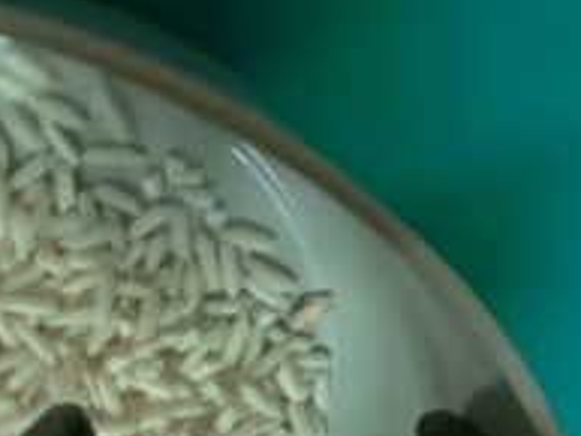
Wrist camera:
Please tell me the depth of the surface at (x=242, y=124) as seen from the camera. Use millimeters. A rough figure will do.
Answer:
Roughly 99 millimetres
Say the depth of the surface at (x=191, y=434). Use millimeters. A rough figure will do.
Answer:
Roughly 114 millimetres
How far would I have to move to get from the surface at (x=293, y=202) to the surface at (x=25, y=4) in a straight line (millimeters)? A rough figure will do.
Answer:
Roughly 35 millimetres
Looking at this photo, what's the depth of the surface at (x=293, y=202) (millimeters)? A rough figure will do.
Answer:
Roughly 107 millimetres
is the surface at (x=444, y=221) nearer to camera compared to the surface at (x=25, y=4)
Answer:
No
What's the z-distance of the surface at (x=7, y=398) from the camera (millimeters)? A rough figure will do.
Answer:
Roughly 110 millimetres
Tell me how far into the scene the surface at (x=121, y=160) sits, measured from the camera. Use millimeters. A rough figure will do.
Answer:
Roughly 105 millimetres
